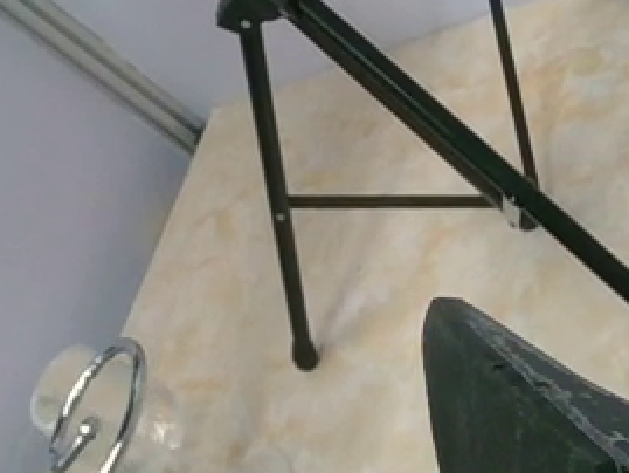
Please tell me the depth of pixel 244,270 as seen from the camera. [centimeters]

88.9 centimeters

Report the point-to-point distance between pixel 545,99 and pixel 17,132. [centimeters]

52.4 centimeters

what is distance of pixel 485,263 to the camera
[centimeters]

69.4 centimeters

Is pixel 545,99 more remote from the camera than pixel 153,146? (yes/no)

no

